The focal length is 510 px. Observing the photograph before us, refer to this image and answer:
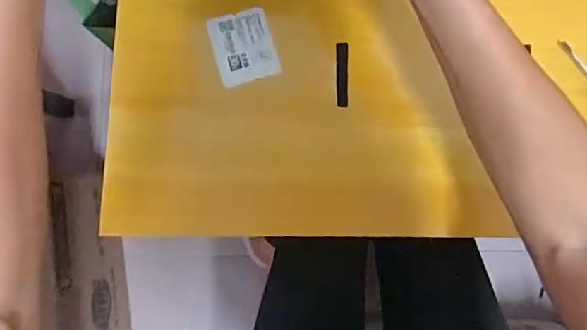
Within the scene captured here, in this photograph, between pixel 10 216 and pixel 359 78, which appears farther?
pixel 359 78

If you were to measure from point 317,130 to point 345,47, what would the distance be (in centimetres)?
12.9

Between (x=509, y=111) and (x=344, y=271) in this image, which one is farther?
(x=344, y=271)

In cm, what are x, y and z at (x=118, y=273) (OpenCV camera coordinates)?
(-27.2, 17.0, 86.5)

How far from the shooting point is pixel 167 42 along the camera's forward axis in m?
0.45

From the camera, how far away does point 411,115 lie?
1.660ft

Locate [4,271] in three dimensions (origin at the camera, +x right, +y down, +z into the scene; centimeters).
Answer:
(-13.7, 5.0, 26.7)

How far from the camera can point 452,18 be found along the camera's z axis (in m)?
0.27

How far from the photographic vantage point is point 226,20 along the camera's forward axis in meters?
0.42

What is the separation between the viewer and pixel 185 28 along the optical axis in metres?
0.46

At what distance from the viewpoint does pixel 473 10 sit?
0.874ft

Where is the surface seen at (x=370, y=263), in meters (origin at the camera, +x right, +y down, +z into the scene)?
(0.086, 0.106, 0.553)

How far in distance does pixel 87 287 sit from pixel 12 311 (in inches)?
19.63

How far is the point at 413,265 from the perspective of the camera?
22.00 inches

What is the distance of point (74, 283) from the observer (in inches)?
28.10

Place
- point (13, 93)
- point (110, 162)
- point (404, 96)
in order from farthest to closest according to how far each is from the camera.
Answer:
point (404, 96)
point (110, 162)
point (13, 93)

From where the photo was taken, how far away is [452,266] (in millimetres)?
540

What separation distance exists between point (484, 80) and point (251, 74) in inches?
8.05

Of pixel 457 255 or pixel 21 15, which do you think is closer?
pixel 21 15

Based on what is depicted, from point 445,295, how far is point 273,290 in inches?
7.22

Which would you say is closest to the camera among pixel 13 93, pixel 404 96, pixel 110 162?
pixel 13 93

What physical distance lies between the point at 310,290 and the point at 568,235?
0.32 metres

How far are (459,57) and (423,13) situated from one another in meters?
0.03
